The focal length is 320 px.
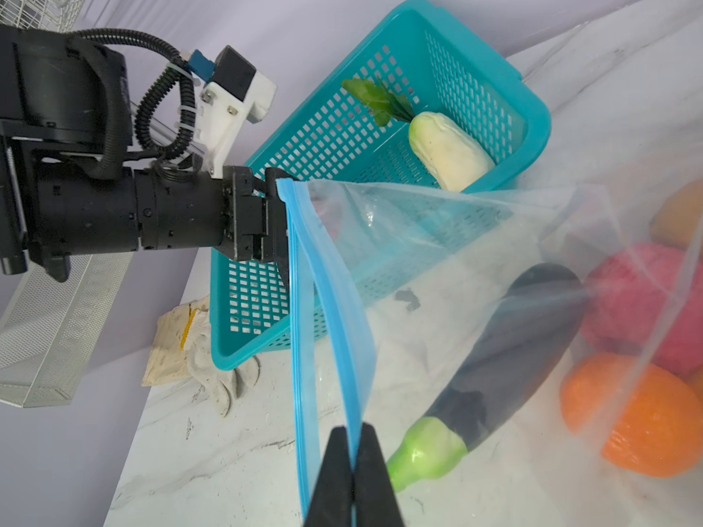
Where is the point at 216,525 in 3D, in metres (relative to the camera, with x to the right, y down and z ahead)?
(-0.163, 0.296, 0.386)

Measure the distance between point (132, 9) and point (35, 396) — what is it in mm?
504

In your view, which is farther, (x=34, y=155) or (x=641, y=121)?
(x=641, y=121)

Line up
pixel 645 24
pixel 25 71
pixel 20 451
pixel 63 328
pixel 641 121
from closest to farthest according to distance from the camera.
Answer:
pixel 25 71 → pixel 641 121 → pixel 645 24 → pixel 63 328 → pixel 20 451

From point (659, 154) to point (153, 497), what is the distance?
0.71 meters

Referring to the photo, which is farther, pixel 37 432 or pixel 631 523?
pixel 37 432

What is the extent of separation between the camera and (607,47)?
0.30 metres

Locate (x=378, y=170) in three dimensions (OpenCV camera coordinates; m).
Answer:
(0.037, -0.118, 0.431)

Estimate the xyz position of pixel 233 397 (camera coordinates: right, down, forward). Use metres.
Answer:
(-0.163, 0.173, 0.442)

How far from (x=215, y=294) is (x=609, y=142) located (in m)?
0.41

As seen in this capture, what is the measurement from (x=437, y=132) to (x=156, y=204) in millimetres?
258

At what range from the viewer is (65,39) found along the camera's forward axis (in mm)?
167

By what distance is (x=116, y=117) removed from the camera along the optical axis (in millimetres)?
181

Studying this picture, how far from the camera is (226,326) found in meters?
0.34

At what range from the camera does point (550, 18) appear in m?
0.35

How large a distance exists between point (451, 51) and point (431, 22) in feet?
0.14

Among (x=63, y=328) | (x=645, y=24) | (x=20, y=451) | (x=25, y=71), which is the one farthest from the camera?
(x=20, y=451)

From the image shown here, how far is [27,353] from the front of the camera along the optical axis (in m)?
0.49

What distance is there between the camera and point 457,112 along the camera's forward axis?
0.34m

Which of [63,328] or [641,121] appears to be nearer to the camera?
[641,121]

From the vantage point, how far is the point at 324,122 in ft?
1.35

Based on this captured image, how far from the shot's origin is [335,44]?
0.43 m

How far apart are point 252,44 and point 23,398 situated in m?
0.55
